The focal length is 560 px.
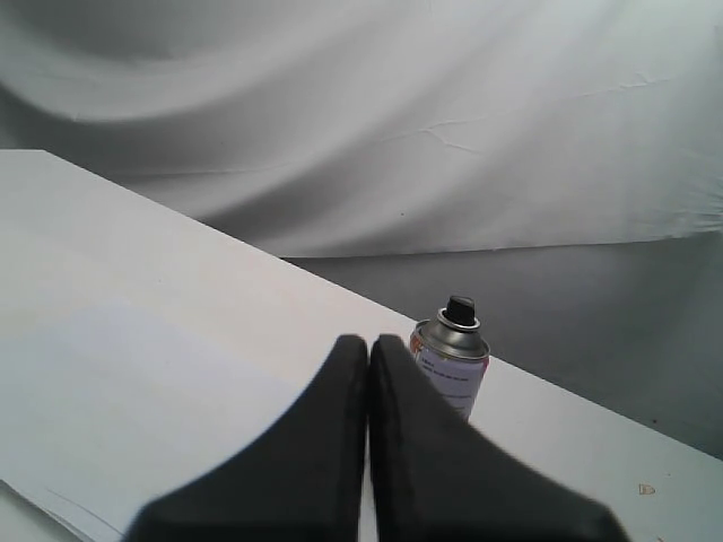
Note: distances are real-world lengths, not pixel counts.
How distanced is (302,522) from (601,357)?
0.986 m

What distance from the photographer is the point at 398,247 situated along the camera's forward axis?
1043 millimetres

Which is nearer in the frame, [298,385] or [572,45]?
[298,385]

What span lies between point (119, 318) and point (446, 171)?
2.007 feet

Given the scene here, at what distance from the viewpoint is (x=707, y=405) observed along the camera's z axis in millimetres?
877

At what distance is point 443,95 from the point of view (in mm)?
971

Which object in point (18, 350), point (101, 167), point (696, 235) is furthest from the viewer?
point (101, 167)

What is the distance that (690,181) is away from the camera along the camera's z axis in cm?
83.4

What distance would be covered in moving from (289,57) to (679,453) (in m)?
0.897

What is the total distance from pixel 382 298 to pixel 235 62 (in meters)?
0.569

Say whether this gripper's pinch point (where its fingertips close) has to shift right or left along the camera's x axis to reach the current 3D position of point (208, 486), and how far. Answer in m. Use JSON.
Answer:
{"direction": "left", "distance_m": 0.018}

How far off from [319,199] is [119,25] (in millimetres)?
659

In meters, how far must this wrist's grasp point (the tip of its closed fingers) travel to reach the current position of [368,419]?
0.013

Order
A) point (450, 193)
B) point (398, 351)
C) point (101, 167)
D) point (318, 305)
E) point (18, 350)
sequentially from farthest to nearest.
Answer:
point (101, 167), point (450, 193), point (318, 305), point (18, 350), point (398, 351)

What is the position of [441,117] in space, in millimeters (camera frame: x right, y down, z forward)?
(142, -231, 980)

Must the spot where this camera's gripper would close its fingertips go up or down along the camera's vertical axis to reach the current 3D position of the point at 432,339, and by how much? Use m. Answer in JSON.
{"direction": "down", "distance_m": 0.035}

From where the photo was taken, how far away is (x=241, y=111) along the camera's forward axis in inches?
44.83

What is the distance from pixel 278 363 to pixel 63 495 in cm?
23.9

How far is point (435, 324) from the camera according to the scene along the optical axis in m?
0.432

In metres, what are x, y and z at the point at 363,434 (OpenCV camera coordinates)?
(0.001, 0.032, 0.097)

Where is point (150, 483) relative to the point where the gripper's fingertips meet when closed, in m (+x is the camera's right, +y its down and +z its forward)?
(-0.147, 0.129, 0.269)

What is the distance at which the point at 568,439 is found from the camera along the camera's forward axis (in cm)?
57.7

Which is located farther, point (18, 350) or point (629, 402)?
point (629, 402)

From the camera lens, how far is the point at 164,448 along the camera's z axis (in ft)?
1.386

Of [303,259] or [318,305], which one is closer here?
[318,305]

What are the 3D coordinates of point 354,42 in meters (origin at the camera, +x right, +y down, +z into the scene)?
(-0.011, -0.379, 1.022)

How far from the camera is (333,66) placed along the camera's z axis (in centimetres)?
104.4
